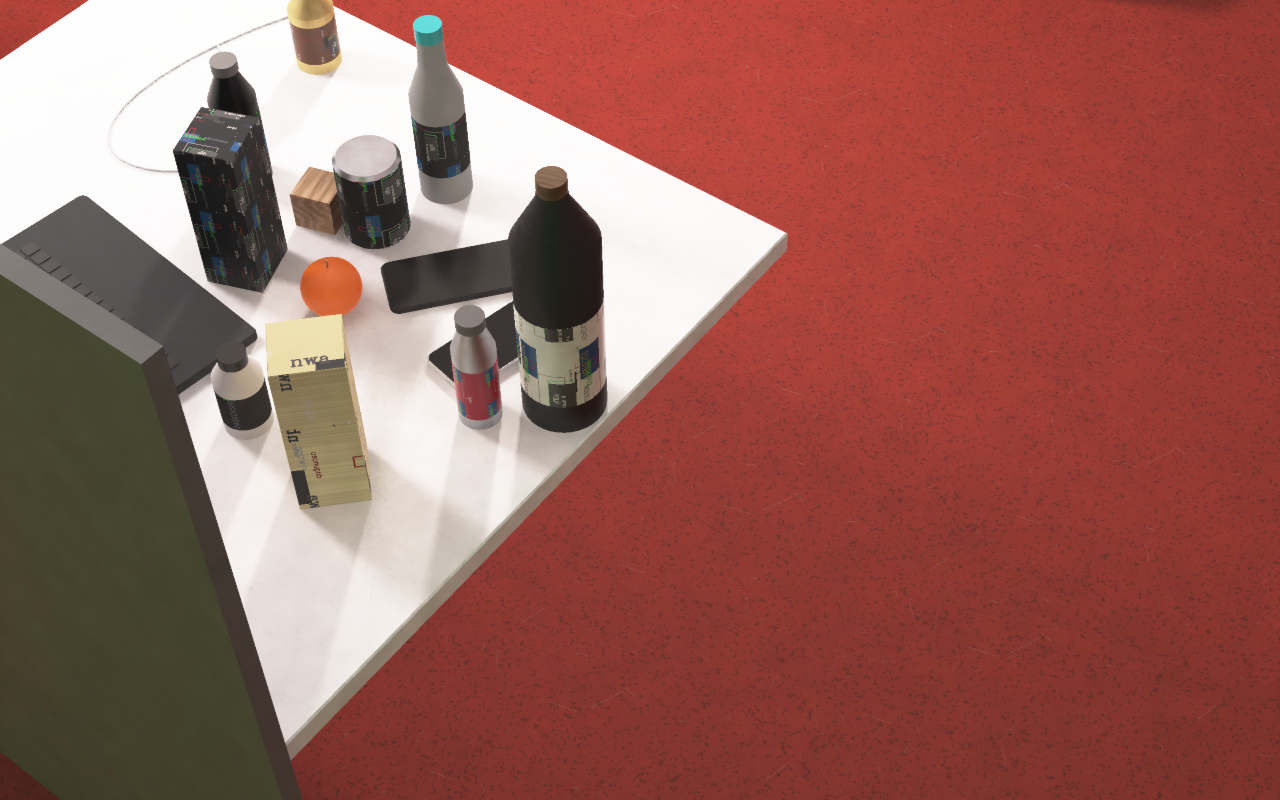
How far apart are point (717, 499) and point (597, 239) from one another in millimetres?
917

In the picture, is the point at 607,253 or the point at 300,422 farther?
the point at 607,253

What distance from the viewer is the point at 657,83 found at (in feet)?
10.348

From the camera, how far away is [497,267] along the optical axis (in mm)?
2022

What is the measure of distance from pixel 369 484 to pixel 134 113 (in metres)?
0.664

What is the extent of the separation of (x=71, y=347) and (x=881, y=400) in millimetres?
1599

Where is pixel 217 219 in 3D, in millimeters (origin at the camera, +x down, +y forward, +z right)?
(-189, 1939, -442)

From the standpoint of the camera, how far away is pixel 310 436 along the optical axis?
174.0 cm

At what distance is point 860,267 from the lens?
2.869 meters

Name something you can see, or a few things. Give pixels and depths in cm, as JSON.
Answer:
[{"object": "can", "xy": [371, 191], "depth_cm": 198.1}, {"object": "phone", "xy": [447, 277], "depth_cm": 201.3}]

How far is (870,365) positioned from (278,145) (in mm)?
985

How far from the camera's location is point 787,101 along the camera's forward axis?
3121mm

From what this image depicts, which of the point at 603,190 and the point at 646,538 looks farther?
the point at 646,538

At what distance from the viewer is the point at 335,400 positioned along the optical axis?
5.603 feet

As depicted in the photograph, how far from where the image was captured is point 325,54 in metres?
2.227

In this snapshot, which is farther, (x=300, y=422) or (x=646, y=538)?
(x=646, y=538)

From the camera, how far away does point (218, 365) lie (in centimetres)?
181.9

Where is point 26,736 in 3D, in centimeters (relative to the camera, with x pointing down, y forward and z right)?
(39.5, 218.0, -72.1)
